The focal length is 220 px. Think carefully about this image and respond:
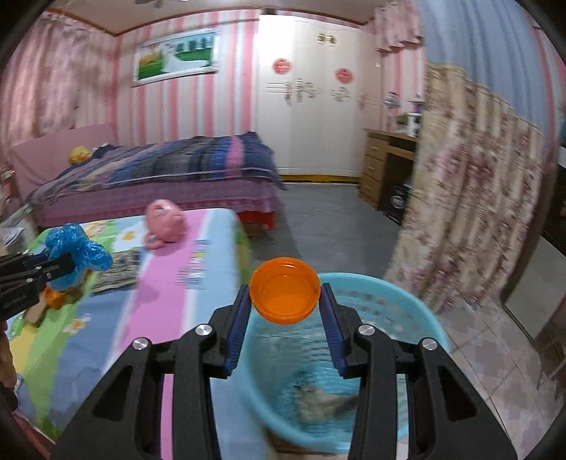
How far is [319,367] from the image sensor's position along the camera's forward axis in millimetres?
371

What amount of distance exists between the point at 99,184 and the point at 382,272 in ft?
5.816

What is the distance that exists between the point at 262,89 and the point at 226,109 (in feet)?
2.562

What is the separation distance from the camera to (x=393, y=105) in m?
1.658

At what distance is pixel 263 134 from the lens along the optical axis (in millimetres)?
2275

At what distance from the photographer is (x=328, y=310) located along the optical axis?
94mm

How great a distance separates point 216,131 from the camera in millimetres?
2703

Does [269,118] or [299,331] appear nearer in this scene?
[299,331]

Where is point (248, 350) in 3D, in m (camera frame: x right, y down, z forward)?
(-0.038, 0.126, 0.206)

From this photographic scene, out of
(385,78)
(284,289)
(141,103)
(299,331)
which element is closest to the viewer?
(284,289)

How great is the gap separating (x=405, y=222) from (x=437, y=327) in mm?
483

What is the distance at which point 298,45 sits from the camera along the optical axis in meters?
1.813

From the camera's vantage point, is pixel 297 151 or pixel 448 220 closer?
pixel 448 220

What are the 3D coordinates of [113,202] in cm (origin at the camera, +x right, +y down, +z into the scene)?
(-103.1, -17.8, 101.5)

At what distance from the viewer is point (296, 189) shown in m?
2.335

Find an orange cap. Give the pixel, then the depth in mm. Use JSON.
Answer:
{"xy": [285, 295], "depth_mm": 114}

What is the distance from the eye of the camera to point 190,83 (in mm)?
2288

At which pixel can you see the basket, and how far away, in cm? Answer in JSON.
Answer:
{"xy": [407, 304], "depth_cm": 26.5}

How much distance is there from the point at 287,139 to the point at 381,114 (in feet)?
4.272
